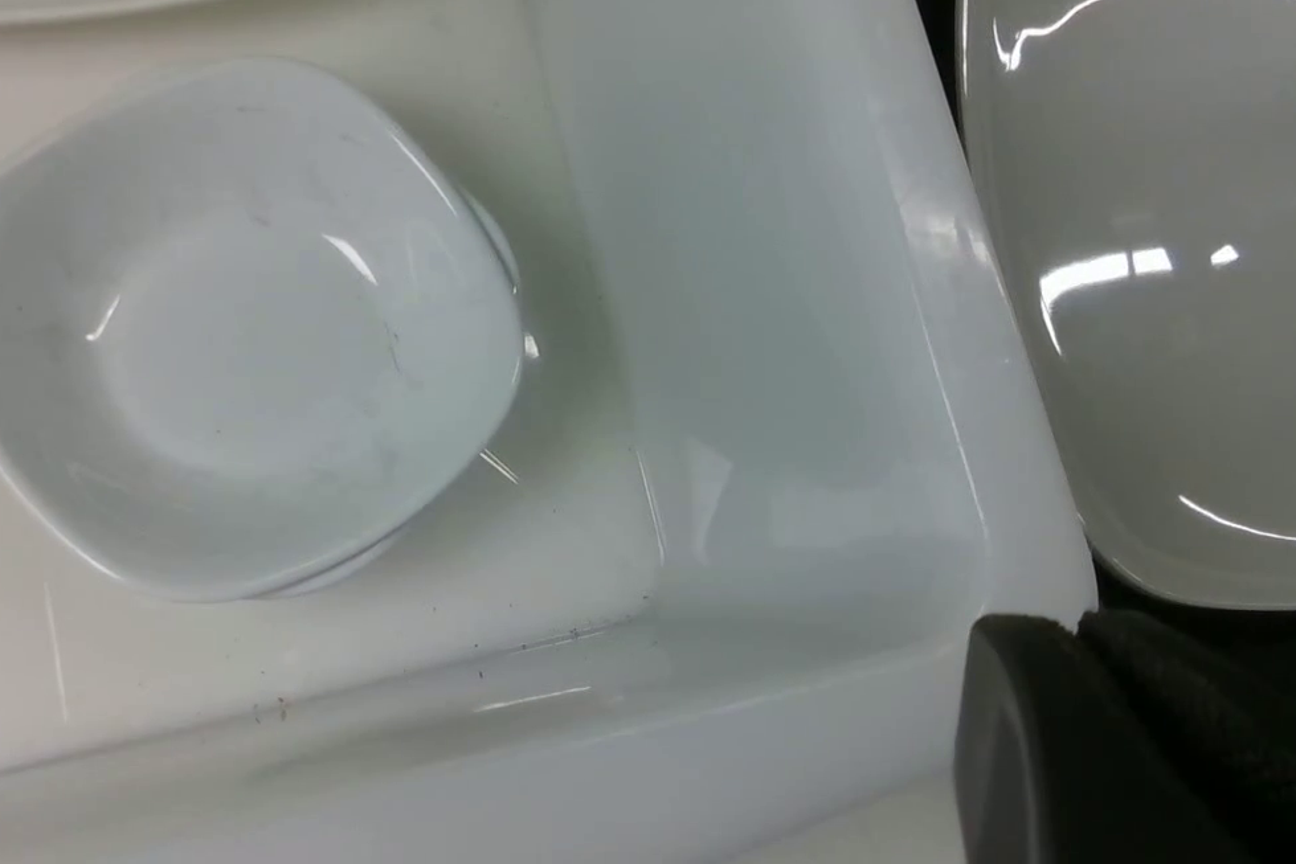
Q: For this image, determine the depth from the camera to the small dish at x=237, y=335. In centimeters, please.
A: The camera is 30.1cm from the small dish at x=237, y=335.
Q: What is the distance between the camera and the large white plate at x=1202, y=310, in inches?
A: Looks like 15.7in.
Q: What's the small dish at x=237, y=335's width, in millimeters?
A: It measures about 125mm.
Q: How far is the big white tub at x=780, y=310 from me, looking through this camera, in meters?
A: Estimated at 0.257m.
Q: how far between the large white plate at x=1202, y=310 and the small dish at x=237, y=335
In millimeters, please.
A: 307mm
